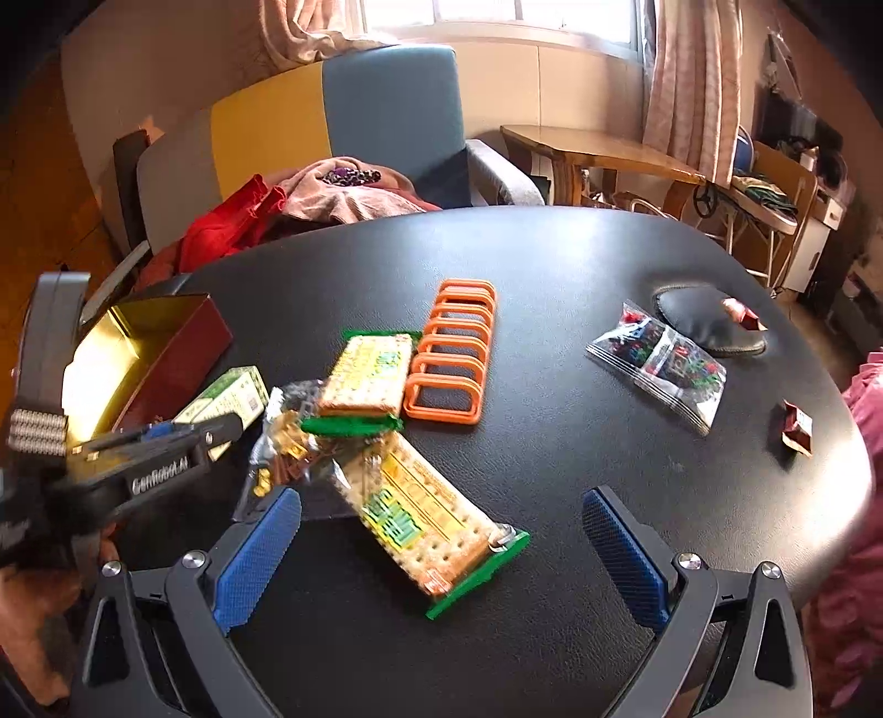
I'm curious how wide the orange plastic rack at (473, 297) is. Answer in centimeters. 5 cm, roughly.
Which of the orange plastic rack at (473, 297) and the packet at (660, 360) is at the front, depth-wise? It looks like the packet is nearer.
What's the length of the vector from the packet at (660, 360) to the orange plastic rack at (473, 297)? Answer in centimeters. I'd say 16 cm.
